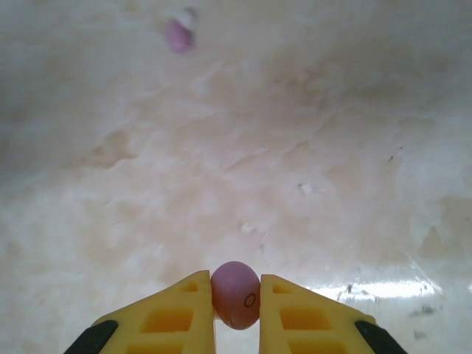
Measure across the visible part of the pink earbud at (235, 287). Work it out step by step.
True size ≈ 1.9 cm
Edge pixels: (235, 262), (235, 329)
Size in pixels = 329 − 262 = 67 px
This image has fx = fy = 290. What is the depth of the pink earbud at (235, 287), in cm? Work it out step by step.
Distance from the camera = focal length × true size / size in pixels = 290 × 1.9 / 67 = 8.2 cm
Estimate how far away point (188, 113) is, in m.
0.21
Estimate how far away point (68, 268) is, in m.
0.28
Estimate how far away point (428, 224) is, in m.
0.17
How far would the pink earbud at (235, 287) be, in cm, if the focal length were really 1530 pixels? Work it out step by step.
Distance from the camera = focal length × true size / size in pixels = 1530 × 1.9 / 67 = 43.4 cm
